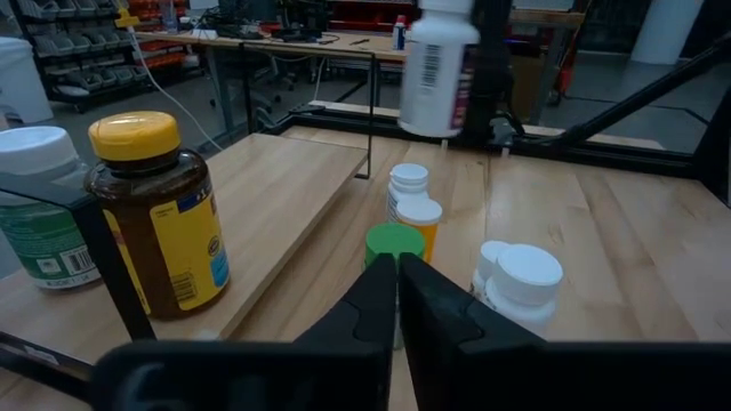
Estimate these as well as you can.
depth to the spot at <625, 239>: 45.3 centimetres
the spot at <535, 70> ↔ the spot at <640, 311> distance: 218.5 centimetres
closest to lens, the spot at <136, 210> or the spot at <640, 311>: the spot at <136, 210>
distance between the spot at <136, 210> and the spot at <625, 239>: 51.4 centimetres
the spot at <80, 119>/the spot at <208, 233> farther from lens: the spot at <80, 119>
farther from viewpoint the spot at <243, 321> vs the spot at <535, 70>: the spot at <535, 70>
